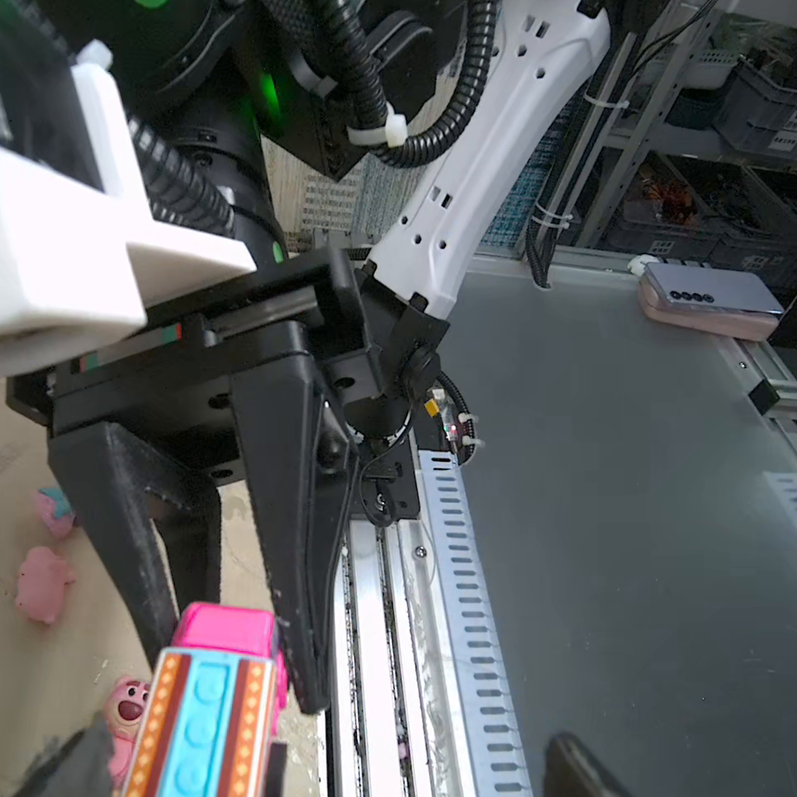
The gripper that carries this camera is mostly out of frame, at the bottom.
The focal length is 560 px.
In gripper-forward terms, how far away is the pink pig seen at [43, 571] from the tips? It's 0.239 m.
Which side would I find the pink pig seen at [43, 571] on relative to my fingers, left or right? Left, no doubt.
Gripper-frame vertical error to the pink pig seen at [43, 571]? Shift 0.150 m down.
